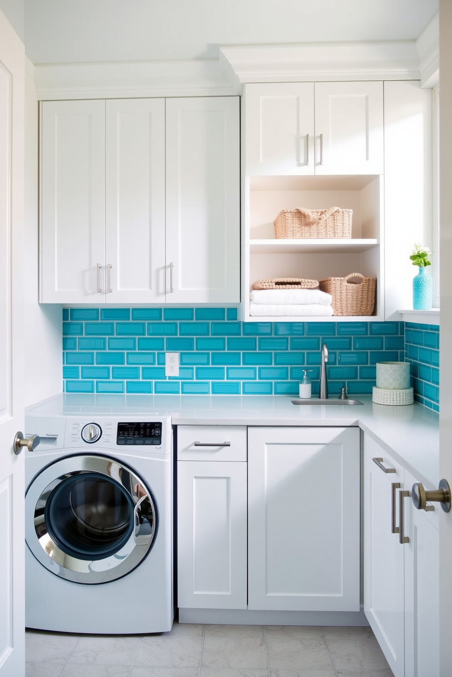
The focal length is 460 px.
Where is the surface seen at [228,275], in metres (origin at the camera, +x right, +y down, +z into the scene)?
(0.01, -0.30, 2.21)

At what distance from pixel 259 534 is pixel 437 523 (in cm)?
97

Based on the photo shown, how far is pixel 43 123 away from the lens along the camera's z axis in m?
2.21

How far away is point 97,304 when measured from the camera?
98.4 inches

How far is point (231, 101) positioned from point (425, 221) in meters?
1.06

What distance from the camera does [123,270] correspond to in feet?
7.32

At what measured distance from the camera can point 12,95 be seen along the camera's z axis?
1333mm

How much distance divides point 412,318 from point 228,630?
5.14 ft

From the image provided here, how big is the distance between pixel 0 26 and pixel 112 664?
2.19m

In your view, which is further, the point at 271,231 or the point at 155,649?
the point at 271,231

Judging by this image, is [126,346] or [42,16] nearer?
[42,16]

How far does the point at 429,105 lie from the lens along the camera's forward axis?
209cm

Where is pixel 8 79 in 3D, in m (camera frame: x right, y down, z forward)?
(-0.62, -0.74, 1.32)

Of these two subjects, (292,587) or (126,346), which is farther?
(126,346)

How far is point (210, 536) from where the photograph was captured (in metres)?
1.97

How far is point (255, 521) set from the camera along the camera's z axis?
196cm

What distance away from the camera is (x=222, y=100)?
2180mm

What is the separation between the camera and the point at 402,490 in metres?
1.40

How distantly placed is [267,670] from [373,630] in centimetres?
43

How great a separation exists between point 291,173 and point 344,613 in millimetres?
1965

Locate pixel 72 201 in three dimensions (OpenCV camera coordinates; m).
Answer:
(-0.74, -0.66, 2.23)
